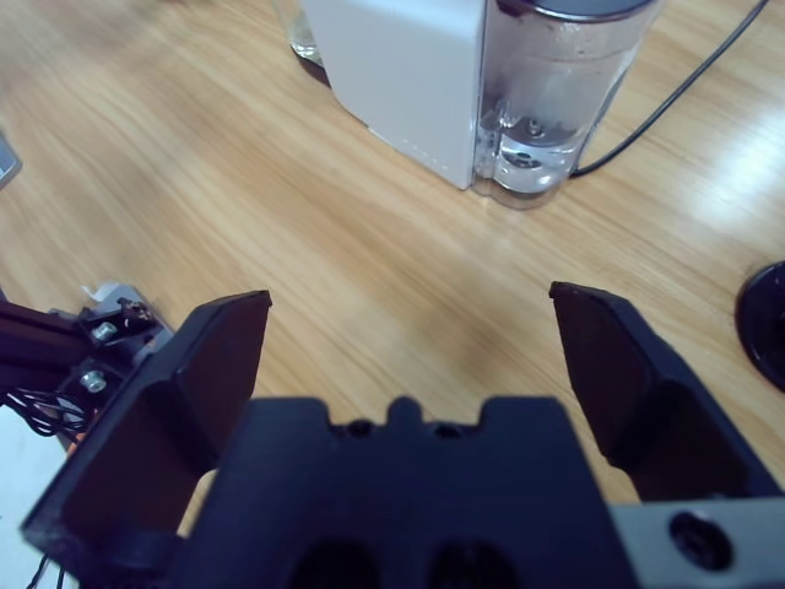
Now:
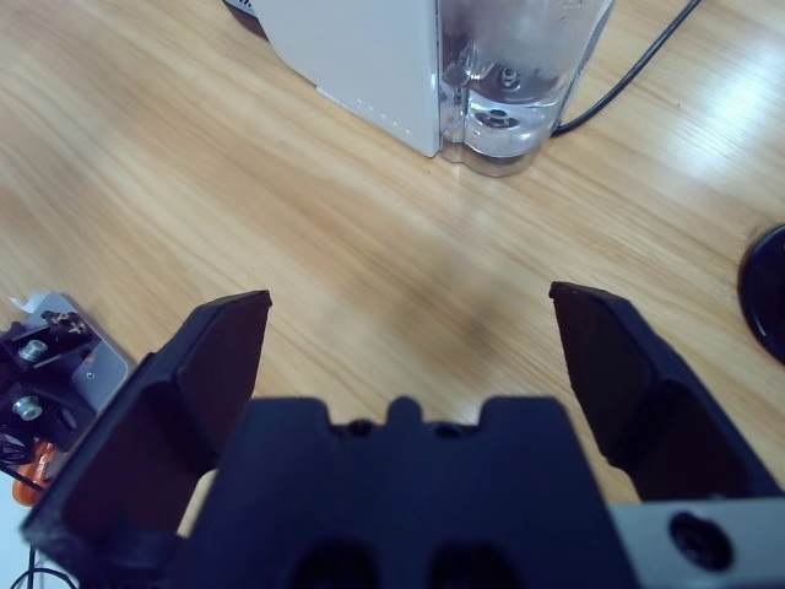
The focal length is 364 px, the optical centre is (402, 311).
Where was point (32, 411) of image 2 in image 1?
[97, 384]
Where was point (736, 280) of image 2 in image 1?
[734, 309]
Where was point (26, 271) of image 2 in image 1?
[98, 265]
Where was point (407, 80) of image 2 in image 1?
[450, 125]
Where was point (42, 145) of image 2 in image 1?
[122, 158]
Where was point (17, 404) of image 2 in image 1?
[85, 377]
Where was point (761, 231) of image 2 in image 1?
[757, 268]
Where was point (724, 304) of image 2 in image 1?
[722, 331]
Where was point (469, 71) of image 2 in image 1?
[502, 120]
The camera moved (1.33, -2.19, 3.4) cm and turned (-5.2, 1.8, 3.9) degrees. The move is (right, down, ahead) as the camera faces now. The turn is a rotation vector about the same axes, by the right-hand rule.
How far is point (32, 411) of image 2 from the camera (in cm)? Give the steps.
Match in image 1: (97, 384)
Lens distortion: too large to triangulate
Depth by eye ≈ 24.6 cm
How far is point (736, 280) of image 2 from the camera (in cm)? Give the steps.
Match in image 1: (734, 309)
Lens distortion: small
Without the rotation = (734, 309) rotated by (5.2, -1.8, -3.9) degrees = (714, 255)
Parallax in y = 255 − 280 = -25 px
Pixels from centre = 255 − 311 = -56 px
Depth = (focal length × move down − pixels from centre × move ahead) / parallax = (364 × (-2.19) − (-56) × 3.4) / (-25) = (-797.16 − (-190.4)) / (-25) = -606.76 / (-25) = 24.3 cm
